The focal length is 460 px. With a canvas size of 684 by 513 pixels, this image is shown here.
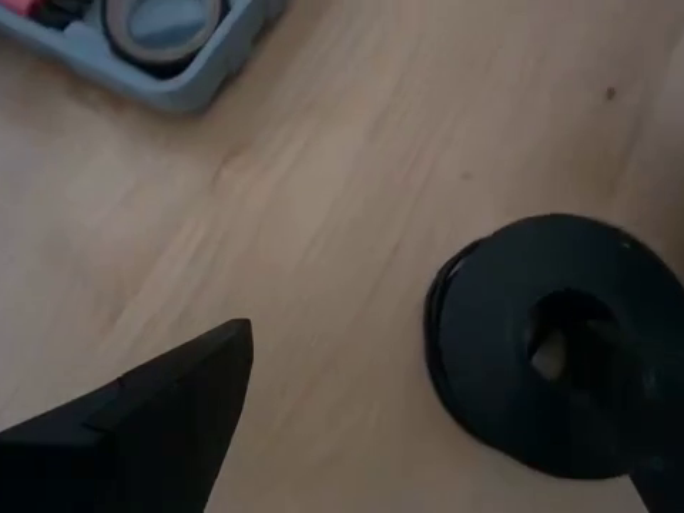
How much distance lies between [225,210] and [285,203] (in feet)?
0.07

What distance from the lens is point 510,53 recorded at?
0.18 metres

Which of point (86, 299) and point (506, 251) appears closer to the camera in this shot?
point (506, 251)

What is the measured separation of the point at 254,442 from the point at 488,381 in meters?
0.08

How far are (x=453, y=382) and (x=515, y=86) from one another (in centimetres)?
12.5

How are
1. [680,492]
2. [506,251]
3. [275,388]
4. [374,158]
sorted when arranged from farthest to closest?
[374,158]
[275,388]
[506,251]
[680,492]

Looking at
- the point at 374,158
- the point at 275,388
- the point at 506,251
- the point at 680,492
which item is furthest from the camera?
the point at 374,158

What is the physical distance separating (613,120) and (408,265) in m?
0.10

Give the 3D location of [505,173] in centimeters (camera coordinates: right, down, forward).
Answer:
(6.2, -3.2, 17.1)

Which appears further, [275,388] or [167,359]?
[275,388]

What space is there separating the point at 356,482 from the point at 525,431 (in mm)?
58

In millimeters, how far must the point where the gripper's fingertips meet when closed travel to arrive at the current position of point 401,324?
50

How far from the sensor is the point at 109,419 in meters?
0.06

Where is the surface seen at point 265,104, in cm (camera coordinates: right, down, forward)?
(-2.9, -5.9, 18.2)

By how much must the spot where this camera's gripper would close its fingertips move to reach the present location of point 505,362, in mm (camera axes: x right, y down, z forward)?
(26, 8, 11)

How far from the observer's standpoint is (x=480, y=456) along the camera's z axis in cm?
14.6

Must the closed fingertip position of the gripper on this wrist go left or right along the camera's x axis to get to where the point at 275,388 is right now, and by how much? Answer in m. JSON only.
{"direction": "left", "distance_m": 0.039}

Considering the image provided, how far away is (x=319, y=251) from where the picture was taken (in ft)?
0.54

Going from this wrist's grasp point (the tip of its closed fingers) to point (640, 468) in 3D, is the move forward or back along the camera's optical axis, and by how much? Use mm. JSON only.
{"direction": "back", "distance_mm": 29}

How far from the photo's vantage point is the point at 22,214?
0.17 m

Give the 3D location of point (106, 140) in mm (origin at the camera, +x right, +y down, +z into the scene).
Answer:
(-89, -44, 180)

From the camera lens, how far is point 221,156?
177 millimetres

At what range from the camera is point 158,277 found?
0.542ft

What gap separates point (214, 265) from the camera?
0.17 m

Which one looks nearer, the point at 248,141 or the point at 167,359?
the point at 167,359

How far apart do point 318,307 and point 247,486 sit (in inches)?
2.40

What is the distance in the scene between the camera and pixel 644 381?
7.7 cm
